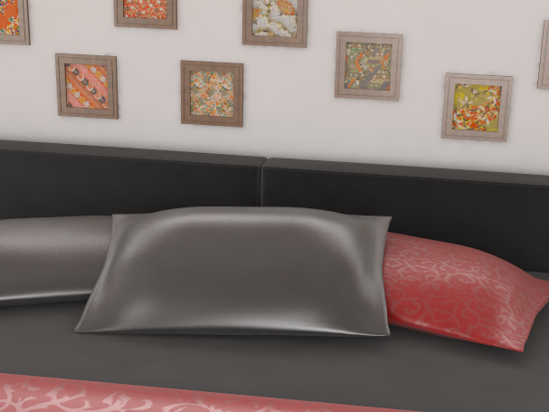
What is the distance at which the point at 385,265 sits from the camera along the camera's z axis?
1.96m

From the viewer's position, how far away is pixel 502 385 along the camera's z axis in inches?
63.9

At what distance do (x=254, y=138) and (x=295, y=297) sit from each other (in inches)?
34.9

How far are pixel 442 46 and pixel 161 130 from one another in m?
0.93

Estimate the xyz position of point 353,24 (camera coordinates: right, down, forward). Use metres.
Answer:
(0.24, -0.55, 2.43)

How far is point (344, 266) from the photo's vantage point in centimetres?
186

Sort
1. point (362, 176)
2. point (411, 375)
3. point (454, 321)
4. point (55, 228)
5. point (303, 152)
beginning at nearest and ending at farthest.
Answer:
1. point (411, 375)
2. point (454, 321)
3. point (55, 228)
4. point (362, 176)
5. point (303, 152)

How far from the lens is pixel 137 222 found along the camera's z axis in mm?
2065

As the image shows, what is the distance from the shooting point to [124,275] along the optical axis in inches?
75.0

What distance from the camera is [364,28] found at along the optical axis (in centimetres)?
243

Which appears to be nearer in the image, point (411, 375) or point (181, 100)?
point (411, 375)

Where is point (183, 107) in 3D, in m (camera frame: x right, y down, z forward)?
(-0.29, -0.31, 2.59)

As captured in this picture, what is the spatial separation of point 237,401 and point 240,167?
106 cm

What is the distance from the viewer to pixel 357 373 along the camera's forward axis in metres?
1.67

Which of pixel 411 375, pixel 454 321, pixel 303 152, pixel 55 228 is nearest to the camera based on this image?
pixel 411 375

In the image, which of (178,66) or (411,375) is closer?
(411,375)

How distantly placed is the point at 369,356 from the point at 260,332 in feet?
0.82

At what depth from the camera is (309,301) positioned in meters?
1.80

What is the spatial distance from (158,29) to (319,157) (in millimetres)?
642

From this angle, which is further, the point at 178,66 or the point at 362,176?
the point at 178,66

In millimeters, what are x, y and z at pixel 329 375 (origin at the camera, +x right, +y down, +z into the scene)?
(115, 352, 1663)

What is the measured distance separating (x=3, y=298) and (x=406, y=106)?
1.28 metres

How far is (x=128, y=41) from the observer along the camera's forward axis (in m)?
2.58
